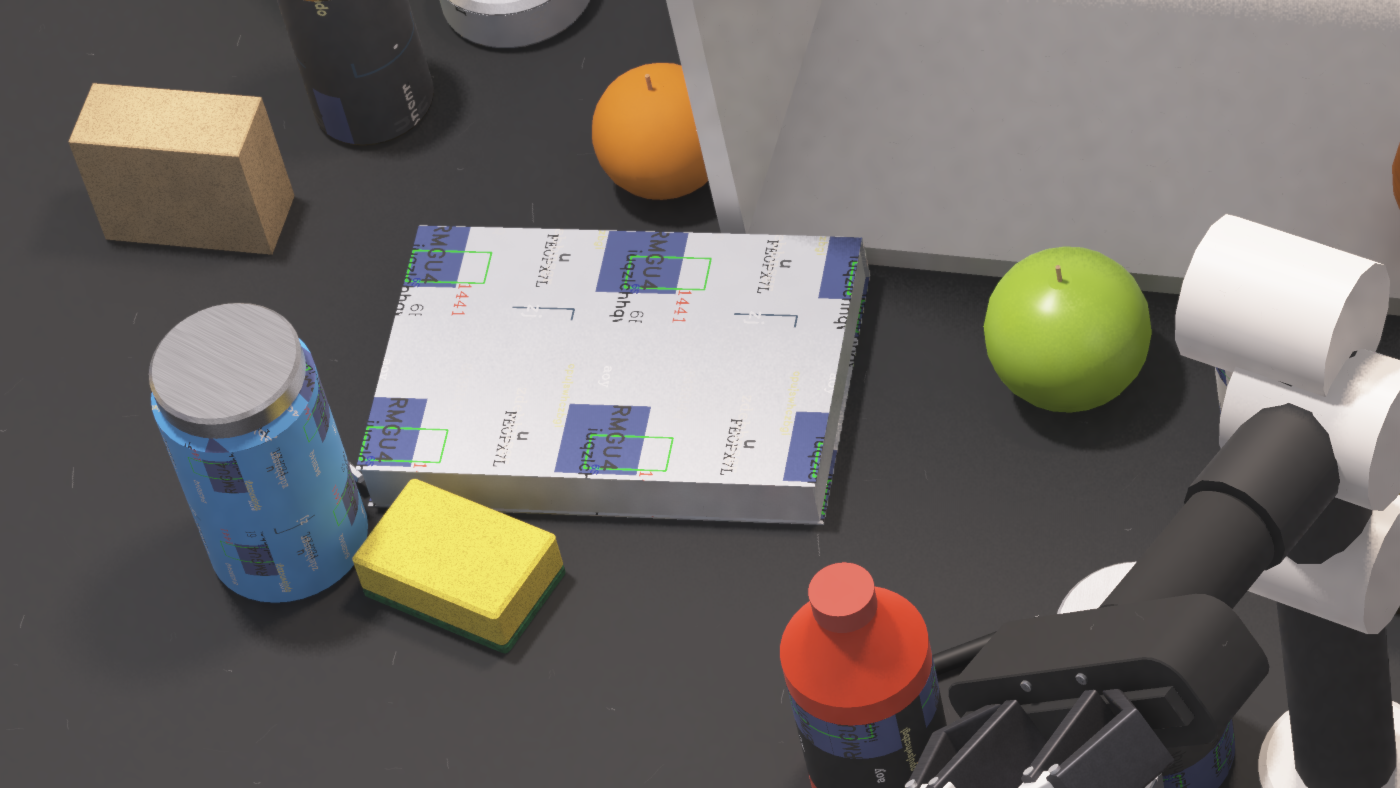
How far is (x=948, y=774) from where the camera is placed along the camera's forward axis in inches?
75.27

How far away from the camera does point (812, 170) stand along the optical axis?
258.0 centimetres

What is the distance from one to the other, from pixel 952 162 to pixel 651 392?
214mm

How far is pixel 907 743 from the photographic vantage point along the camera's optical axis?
2.289 m

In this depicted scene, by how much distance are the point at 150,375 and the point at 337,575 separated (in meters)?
0.153

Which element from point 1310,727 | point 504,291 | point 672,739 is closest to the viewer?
point 1310,727

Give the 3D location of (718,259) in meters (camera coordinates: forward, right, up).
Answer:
(2.529, 0.009, 0.068)

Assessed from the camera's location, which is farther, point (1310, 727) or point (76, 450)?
point (76, 450)

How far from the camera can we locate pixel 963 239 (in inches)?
99.79

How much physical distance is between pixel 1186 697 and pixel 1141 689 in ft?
0.072

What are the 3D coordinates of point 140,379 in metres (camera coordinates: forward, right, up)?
(2.581, -0.291, 0.008)

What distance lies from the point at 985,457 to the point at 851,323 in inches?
4.20

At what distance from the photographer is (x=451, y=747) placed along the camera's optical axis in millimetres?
2403

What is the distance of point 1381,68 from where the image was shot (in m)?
2.563

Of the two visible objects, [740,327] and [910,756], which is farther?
[740,327]

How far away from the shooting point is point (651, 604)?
2438mm

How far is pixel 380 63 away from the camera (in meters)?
2.611
